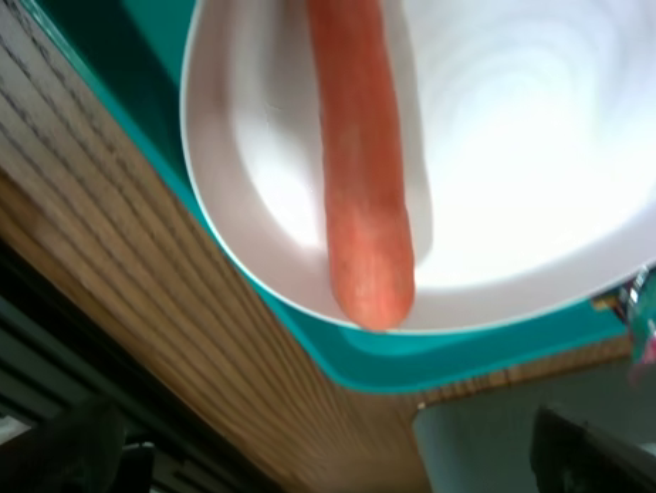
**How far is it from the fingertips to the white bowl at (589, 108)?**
0.130 m

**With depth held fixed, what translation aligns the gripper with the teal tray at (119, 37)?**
0.050 m to the left / 0.071 m up

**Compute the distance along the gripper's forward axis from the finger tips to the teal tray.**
0.052 m

